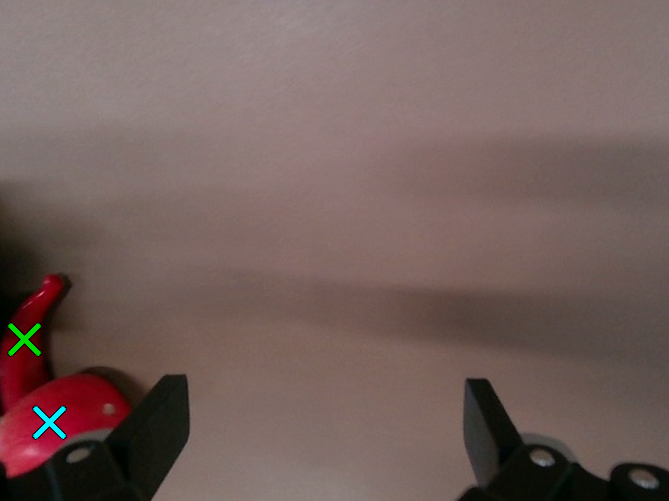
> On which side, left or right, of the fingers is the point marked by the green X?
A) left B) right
A)
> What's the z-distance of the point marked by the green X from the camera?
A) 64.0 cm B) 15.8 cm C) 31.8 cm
C)
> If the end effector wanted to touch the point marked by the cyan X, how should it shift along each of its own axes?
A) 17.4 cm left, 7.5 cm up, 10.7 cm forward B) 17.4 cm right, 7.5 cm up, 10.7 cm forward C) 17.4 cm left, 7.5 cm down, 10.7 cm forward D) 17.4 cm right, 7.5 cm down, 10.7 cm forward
C)
